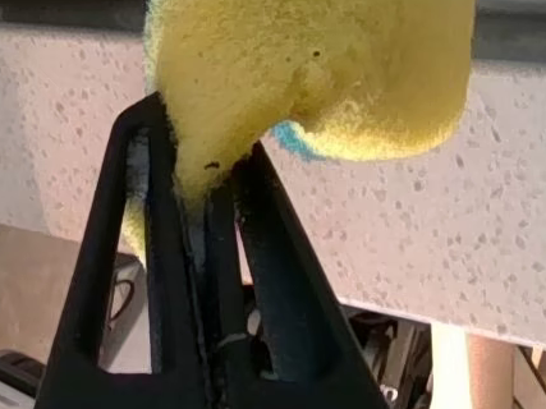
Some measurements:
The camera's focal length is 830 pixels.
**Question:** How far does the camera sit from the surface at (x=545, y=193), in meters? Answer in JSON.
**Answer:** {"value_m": 0.314}

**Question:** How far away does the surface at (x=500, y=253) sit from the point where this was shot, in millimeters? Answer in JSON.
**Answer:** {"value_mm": 323}

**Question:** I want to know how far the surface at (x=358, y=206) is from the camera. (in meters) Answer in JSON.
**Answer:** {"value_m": 0.339}

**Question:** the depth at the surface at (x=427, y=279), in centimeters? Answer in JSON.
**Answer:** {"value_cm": 33.5}

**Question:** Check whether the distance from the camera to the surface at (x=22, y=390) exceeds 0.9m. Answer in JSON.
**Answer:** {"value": false}

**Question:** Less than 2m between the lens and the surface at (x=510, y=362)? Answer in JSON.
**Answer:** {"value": true}

